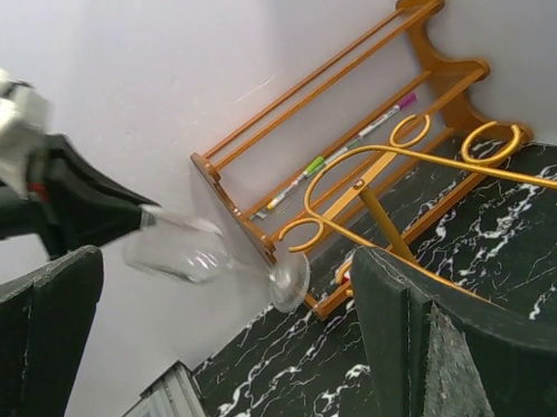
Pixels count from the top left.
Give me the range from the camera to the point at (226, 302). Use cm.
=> 84.0
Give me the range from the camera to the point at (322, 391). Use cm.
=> 61.8
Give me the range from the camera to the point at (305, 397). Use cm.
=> 62.6
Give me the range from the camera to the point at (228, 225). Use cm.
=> 80.3
